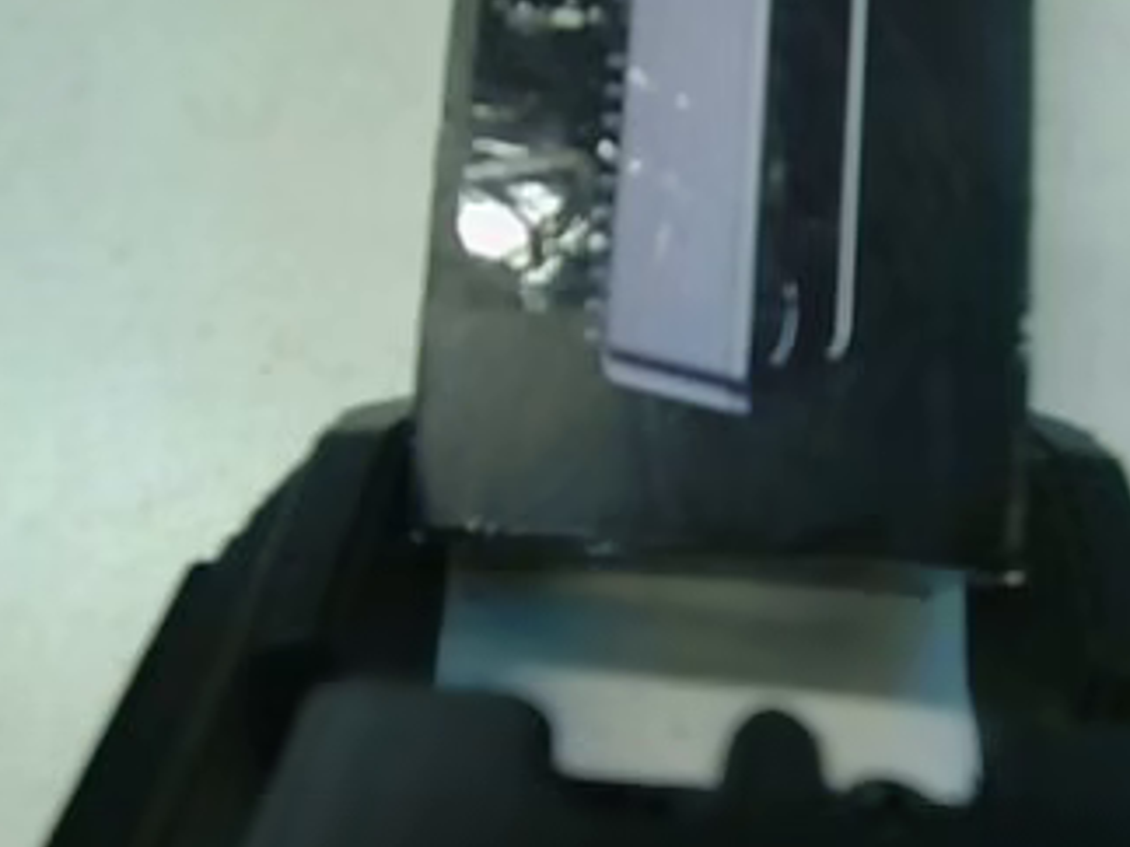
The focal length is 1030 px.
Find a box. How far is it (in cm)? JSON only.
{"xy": [722, 96], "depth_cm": 10.0}
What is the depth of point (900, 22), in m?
0.102
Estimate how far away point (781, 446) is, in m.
0.094
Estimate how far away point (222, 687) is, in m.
0.072
